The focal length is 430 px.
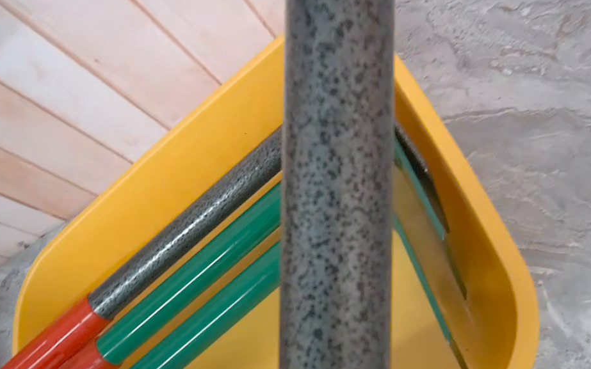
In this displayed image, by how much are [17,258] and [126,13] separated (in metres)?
0.362

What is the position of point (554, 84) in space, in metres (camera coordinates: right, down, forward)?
(0.159, -0.056, 0.259)

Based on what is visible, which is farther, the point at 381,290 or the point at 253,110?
the point at 253,110

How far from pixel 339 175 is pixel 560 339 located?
0.196 metres

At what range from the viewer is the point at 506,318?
171 mm

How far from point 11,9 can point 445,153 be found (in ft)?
1.177

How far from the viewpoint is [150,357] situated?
0.903 ft

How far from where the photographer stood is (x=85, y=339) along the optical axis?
0.989 ft

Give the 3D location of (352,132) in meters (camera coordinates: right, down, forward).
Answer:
(0.011, -0.008, 0.080)

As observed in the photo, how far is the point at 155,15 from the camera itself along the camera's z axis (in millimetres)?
391

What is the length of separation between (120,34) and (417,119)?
0.961 feet

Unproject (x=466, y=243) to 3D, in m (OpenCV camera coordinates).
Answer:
(0.083, 0.027, 0.201)

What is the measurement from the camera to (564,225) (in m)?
0.225

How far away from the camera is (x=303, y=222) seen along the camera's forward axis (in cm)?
7.9

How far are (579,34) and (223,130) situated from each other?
243 mm

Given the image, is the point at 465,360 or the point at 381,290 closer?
the point at 381,290

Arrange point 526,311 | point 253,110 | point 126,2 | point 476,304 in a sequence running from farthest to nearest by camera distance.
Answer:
point 126,2, point 253,110, point 476,304, point 526,311

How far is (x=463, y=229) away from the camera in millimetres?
198

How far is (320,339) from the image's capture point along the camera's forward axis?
2.89 inches

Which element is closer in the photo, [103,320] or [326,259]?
[326,259]

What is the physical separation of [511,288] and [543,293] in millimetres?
74

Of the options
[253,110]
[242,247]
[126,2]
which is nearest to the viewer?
[242,247]

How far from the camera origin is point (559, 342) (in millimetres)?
204
